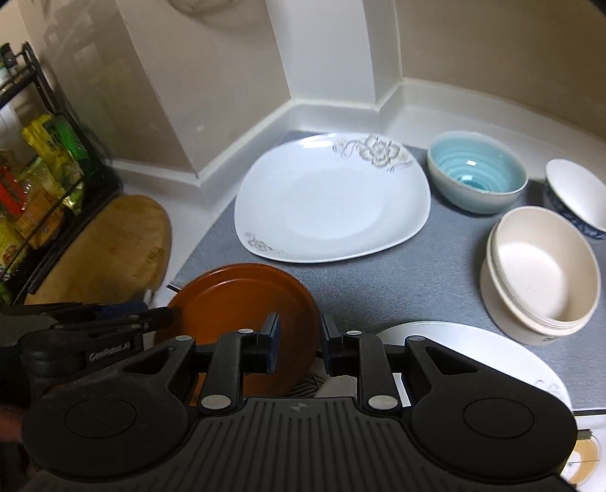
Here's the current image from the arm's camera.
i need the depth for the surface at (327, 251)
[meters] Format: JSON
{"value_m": 0.260}
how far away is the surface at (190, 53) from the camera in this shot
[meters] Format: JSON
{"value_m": 0.245}
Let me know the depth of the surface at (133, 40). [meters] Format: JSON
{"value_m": 0.183}
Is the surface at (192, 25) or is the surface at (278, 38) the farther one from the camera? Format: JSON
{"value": "surface at (278, 38)"}
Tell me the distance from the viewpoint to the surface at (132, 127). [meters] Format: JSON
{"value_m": 0.319}
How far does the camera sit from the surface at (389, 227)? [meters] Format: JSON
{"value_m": 0.263}
